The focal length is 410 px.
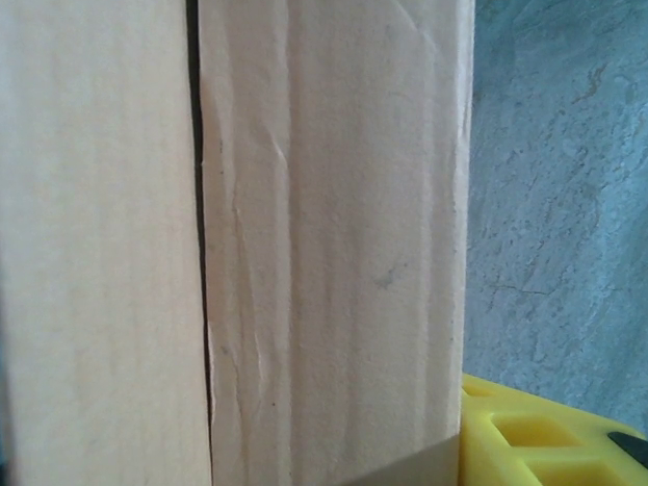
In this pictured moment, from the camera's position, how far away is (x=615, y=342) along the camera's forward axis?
15.0 centimetres

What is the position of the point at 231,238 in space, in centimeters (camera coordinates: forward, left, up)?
(5.8, 1.3, 0.1)

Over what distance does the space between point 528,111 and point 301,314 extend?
0.13 meters

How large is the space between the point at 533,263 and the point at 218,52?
140 mm

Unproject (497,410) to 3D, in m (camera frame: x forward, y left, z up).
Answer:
(0.069, -0.030, -0.029)

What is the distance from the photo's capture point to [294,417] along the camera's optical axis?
61 millimetres

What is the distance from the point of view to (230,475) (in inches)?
2.53

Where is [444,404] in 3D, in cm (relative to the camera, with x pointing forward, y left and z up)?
(6.1, -1.8, -2.4)

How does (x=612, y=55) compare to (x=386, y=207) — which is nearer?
(x=386, y=207)

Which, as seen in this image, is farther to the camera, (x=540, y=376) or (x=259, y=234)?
(x=540, y=376)

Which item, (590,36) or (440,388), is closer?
(440,388)

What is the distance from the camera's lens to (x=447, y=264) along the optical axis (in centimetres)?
5.8

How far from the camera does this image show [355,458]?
6.2cm

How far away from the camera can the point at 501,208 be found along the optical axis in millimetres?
153

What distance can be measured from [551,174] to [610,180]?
0.066ft

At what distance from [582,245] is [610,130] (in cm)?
4.2

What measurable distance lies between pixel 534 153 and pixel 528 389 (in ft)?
0.30

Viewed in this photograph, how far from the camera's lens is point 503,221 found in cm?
15.3

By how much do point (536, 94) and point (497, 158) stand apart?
1.04 inches

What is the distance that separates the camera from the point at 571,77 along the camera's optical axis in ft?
0.47

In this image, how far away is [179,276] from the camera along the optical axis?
0.05 meters
